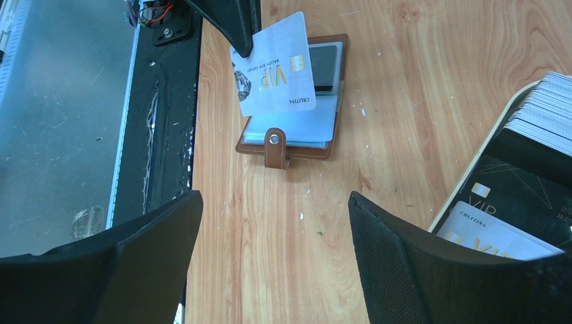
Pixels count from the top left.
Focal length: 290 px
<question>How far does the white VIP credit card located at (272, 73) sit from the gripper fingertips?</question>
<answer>8.7 centimeters</answer>
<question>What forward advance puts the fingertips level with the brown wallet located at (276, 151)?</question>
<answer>10.6 centimeters</answer>
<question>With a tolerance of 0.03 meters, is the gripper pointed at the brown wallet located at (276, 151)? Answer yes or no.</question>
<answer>no</answer>
